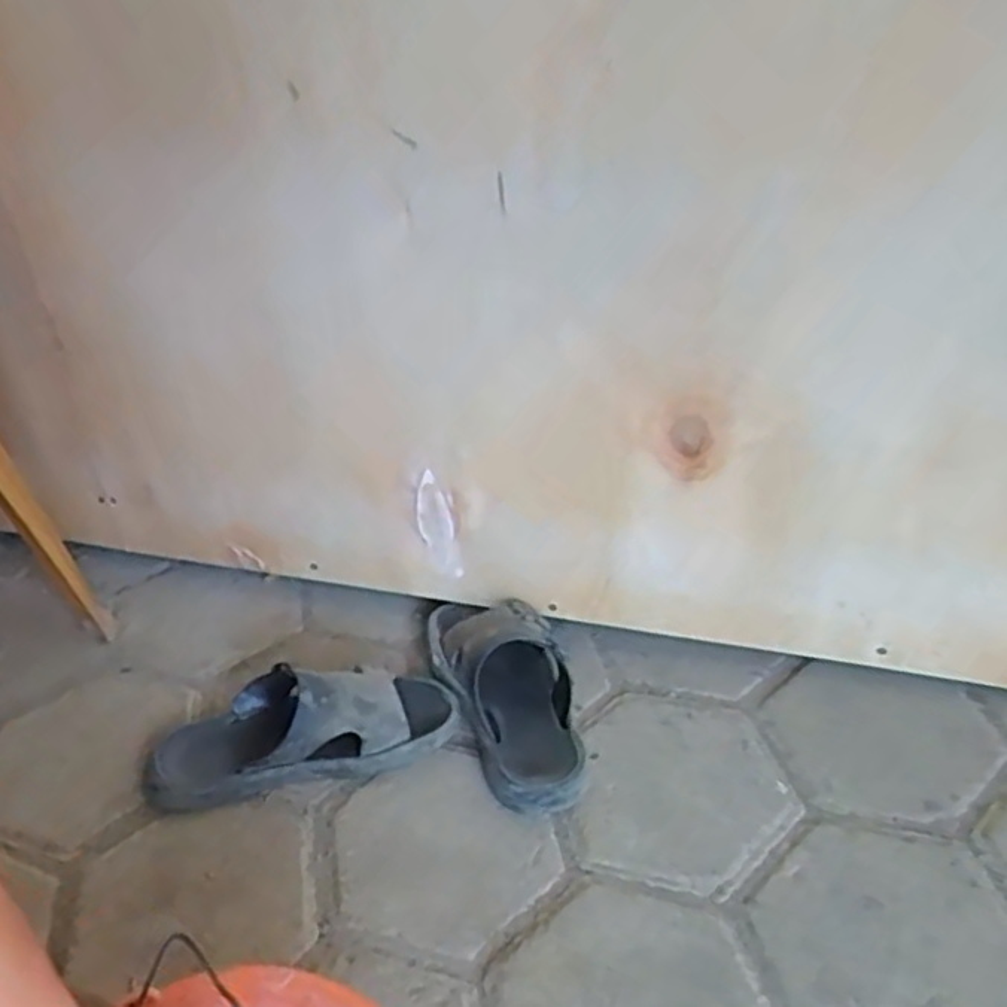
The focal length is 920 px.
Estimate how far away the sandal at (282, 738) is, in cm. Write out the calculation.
Endpoints: (145, 762), (456, 700)
Actual span ≈ 28.4 cm
Apparent span = sqrt((456 - 145)^2 + (762 - 700)^2) = 317 px
Distance from the camera = focal length * actual span / apparent span = 920 * 28.4 / 317 = 82.4 cm
